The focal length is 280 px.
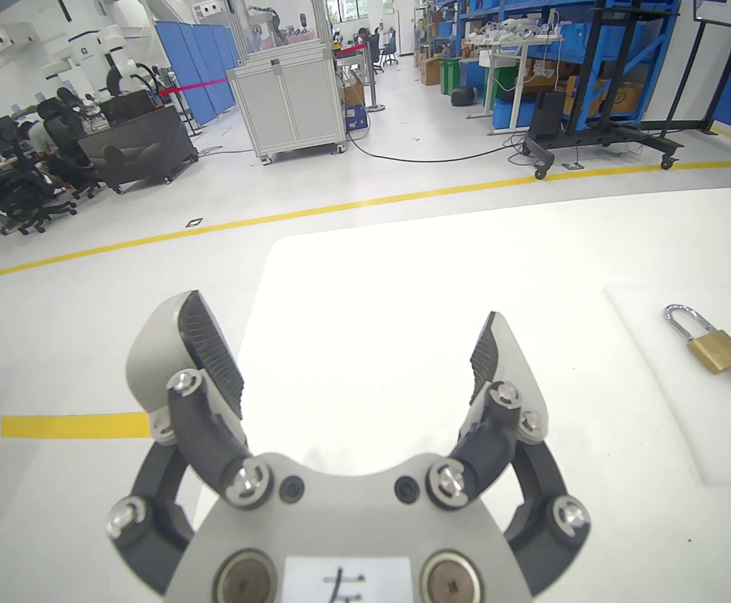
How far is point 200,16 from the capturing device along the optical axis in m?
5.621

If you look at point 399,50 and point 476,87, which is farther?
point 399,50

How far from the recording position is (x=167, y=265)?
1.832m

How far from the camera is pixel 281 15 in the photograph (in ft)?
7.265

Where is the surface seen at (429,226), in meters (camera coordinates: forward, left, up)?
(0.423, -0.116, 0.116)

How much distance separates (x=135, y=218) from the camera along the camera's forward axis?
2503 mm

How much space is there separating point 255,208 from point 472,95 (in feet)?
11.312

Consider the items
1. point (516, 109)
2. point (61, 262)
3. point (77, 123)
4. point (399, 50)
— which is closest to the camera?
point (61, 262)

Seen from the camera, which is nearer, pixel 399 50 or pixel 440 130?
pixel 440 130

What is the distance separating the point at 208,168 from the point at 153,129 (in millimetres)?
639

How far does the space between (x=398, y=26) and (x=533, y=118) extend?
666.8 centimetres

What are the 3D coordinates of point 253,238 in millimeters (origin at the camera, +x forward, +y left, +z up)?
(1888, 706, 437)

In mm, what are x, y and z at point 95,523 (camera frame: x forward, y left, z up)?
(803, 862, -735)

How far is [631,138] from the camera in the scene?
6.017ft

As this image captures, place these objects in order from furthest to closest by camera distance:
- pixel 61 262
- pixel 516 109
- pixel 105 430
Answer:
pixel 516 109 > pixel 61 262 > pixel 105 430

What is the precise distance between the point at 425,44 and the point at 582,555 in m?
8.413

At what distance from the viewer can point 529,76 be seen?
7.657 feet

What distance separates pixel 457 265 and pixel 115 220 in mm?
3429

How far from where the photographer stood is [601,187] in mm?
1691

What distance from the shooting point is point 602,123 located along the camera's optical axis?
191.9cm

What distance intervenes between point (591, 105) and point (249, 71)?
3005mm

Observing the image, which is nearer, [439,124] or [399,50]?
[439,124]

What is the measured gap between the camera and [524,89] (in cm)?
237.2
